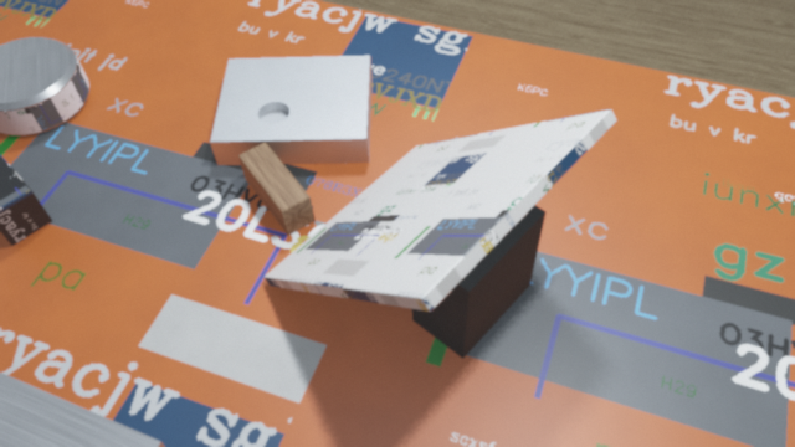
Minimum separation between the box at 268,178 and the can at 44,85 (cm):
16.1
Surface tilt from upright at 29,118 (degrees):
0
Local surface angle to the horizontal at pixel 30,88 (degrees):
0
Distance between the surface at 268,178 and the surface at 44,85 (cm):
20.4
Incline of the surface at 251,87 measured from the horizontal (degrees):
0
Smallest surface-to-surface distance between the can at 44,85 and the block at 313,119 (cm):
11.8
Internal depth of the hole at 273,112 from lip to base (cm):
0.8
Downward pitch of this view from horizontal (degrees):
53
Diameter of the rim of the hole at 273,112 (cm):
2.4
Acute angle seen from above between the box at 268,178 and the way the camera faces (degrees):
32
